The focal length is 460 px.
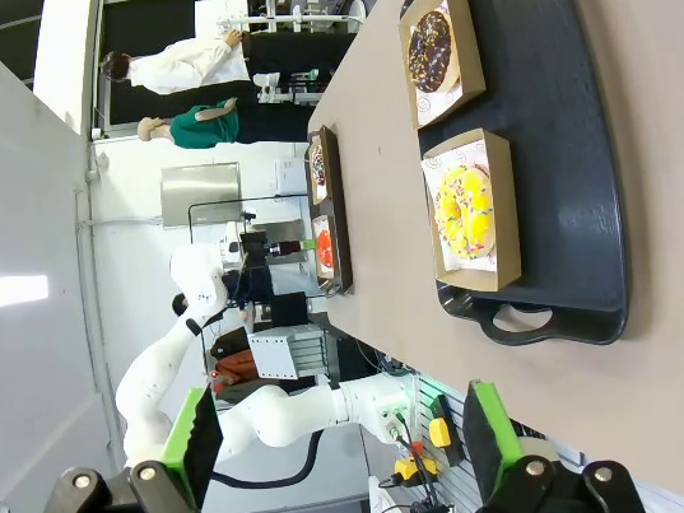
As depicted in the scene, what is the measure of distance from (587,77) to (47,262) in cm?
353.2

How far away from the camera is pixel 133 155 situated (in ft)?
13.40

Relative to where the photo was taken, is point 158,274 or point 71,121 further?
point 158,274

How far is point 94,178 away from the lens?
13.018 ft

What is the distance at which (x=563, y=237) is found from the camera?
1.125 feet

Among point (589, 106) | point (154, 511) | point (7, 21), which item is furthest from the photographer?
point (7, 21)

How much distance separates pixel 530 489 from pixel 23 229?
128.75 inches

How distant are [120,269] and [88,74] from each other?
74.77 inches

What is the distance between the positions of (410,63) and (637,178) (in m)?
0.32

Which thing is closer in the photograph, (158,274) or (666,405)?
(666,405)

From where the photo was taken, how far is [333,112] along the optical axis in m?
1.01

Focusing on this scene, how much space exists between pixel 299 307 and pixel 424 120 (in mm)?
2309

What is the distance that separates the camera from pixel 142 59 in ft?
7.03

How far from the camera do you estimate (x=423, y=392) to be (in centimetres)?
103.4

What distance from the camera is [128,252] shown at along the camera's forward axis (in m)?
4.06

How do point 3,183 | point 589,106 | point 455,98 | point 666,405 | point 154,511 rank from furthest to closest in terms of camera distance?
point 3,183, point 455,98, point 589,106, point 666,405, point 154,511

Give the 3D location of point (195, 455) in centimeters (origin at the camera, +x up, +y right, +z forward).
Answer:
(-5.0, -3.7, 10.6)

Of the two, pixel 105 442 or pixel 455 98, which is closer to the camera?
pixel 455 98

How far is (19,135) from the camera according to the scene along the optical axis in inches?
97.61

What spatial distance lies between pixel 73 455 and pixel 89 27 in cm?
372.2

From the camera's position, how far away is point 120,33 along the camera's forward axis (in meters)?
3.80

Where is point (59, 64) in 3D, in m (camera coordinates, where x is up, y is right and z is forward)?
(1.766, -2.553, 3.386)

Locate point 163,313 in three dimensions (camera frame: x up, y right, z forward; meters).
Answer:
(-0.541, -1.693, 4.144)
